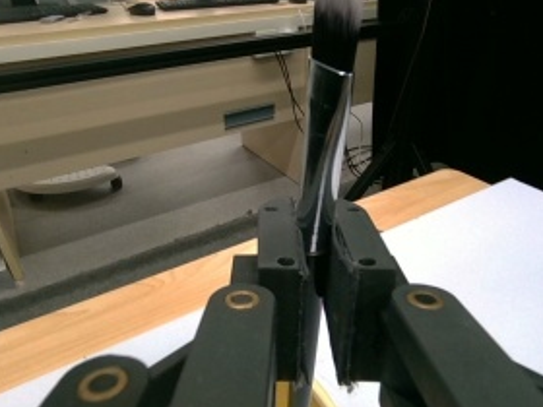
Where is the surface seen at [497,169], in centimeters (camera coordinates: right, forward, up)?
(76.5, 142.9, 11.5)

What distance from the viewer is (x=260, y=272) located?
0.264 ft

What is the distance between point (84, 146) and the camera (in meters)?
1.324

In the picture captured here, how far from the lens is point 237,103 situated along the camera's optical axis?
1536 millimetres

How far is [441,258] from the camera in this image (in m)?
0.462

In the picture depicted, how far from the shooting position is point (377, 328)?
0.081 m

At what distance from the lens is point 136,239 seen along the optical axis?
1.553 m

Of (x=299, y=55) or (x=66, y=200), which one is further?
(x=66, y=200)

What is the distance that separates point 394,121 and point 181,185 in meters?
0.957

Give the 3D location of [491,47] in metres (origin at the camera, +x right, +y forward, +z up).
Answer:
(0.683, 1.311, 0.484)

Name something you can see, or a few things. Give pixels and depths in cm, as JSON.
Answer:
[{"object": "brush", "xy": [326, 130], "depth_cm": 8.7}]

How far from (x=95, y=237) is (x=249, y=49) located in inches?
36.62

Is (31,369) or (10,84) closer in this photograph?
(31,369)

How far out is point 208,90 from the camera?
144.8cm

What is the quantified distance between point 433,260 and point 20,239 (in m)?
1.571

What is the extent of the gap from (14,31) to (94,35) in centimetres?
20.4

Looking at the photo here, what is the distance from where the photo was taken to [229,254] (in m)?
0.502

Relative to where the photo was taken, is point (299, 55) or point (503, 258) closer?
point (503, 258)
